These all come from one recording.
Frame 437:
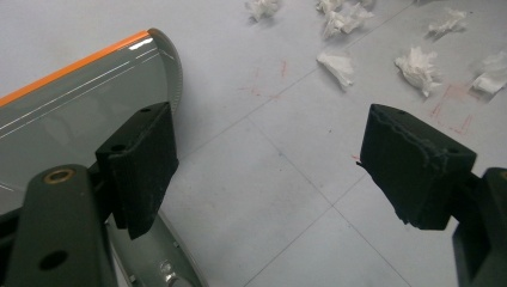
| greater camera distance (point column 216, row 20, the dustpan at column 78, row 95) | point column 216, row 20 |
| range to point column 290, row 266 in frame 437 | 6.1 inches |
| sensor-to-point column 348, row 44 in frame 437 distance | 9.6 inches |
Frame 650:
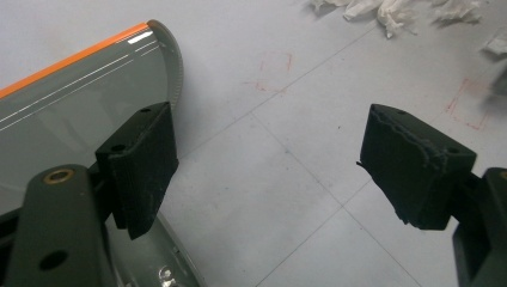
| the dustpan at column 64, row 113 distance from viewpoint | 7.8 inches |
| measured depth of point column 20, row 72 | 8.7 inches |
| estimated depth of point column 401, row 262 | 5.8 inches |
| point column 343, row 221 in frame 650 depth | 6.2 inches |
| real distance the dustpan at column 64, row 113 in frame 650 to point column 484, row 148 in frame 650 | 12.0 inches |
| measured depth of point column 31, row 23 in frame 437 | 10.5 inches |
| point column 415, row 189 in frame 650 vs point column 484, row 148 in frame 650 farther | point column 484, row 148 in frame 650 |
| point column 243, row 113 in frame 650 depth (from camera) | 7.7 inches |
